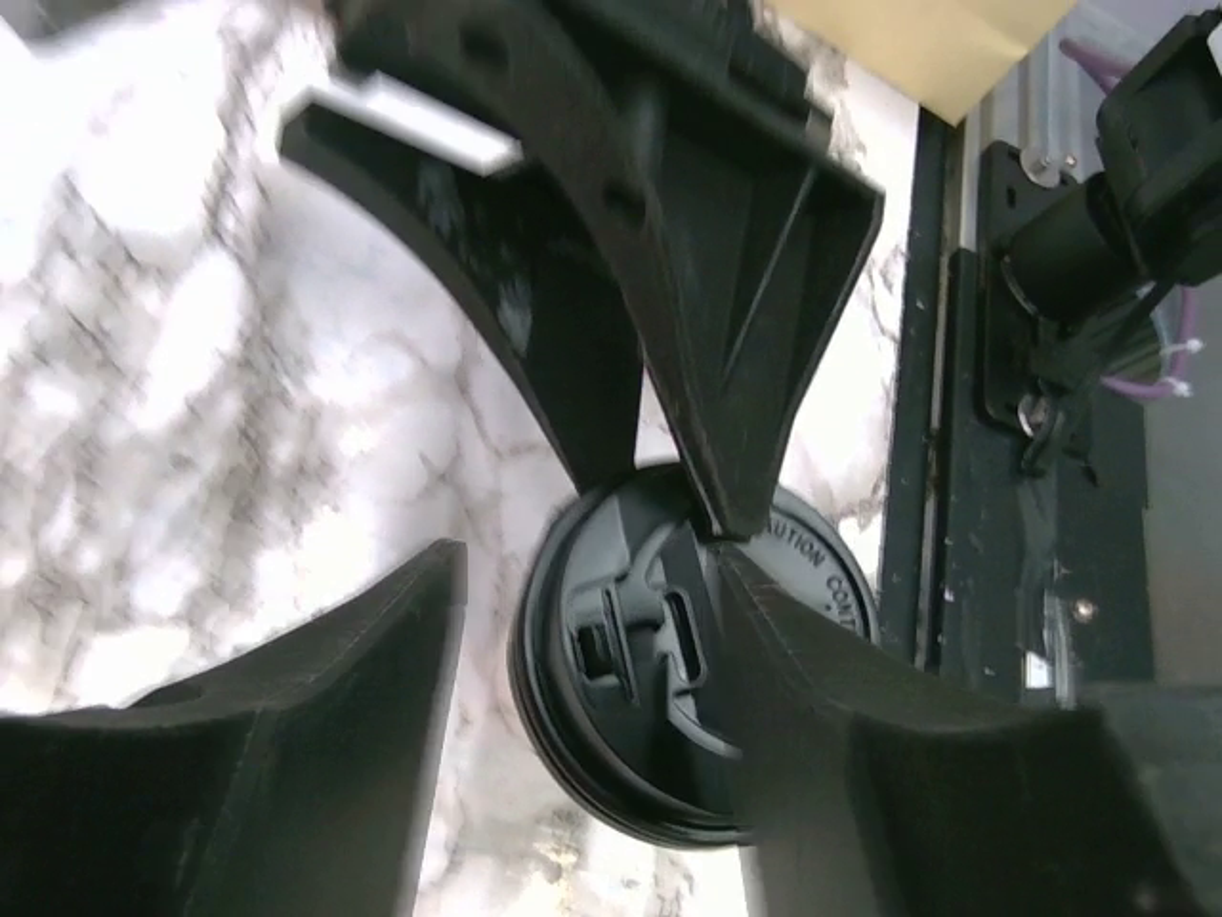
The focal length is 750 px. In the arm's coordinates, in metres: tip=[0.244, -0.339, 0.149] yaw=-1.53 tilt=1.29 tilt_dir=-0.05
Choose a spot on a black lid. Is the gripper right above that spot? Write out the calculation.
Black lid: at (613, 648)
Spot straight below the gripper: (567, 578)
Error right in the picture ≈ 0.009 m
Error up in the picture ≈ -0.015 m
Picture right, in the arm's axes = (cos(yaw), sin(yaw)) = (cos(-1.53), sin(-1.53)) = (0.041, -0.999)
Picture up, in the arm's axes = (-sin(yaw), cos(yaw)) = (0.999, 0.041)
Move = error right × picture right + error up × picture up = 0.009 × (0.041, -0.999) + (-0.015) × (0.999, 0.041) = (-0.015, -0.010) m
Goal = tip + move = (0.244, -0.339) + (-0.015, -0.010) = (0.229, -0.349) m
Distance to move = √((-0.015)² + (-0.010)²) = 0.018 m
Lined up (within 0.02 m)? 0.018 < 0.02, so yes
